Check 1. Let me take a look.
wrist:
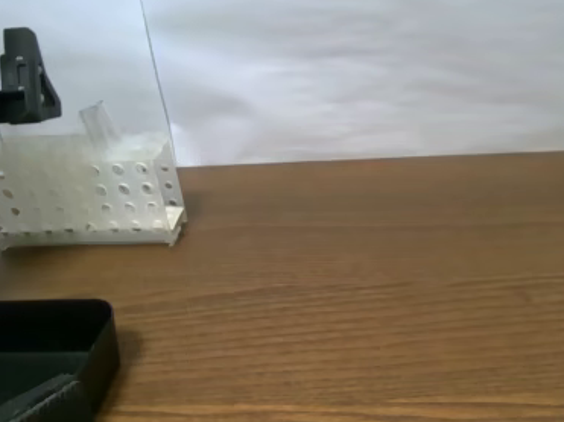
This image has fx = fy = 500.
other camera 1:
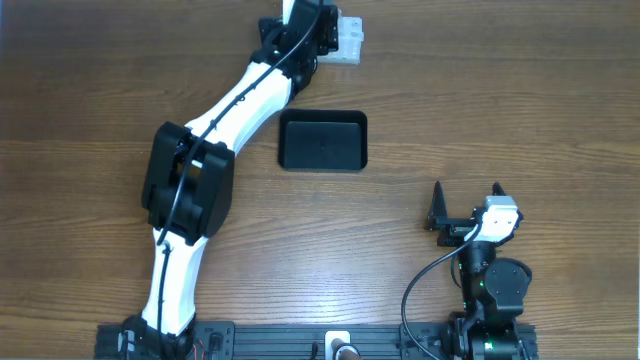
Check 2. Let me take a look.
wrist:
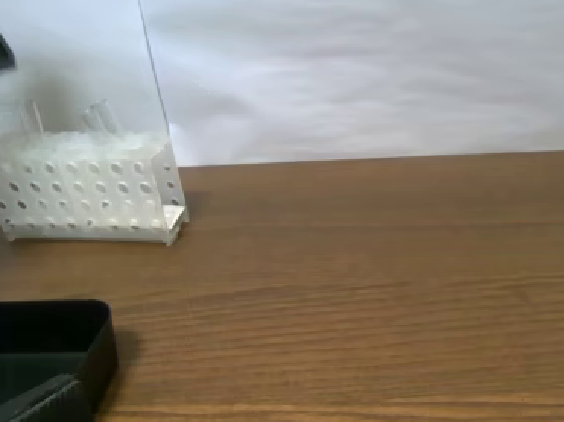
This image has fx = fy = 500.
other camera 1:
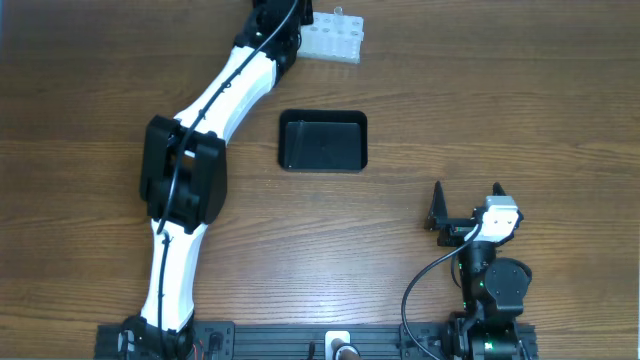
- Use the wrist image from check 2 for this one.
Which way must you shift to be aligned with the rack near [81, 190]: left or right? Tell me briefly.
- Left, I think.
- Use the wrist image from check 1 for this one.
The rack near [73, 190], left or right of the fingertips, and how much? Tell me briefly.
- Estimate: 240 millimeters left.
